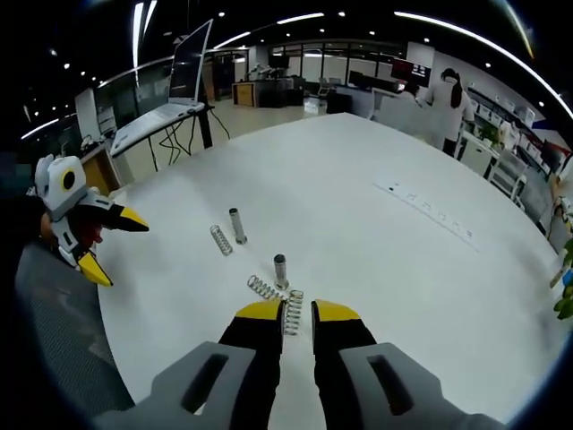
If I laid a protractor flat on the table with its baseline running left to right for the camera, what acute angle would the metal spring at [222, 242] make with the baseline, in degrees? 53
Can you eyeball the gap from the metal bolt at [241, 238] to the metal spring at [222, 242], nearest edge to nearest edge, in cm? 1.0
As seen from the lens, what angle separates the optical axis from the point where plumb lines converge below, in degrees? 47
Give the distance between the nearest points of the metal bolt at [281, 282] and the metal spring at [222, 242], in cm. 7.3
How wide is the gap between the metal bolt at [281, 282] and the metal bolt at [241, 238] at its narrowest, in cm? 7.1
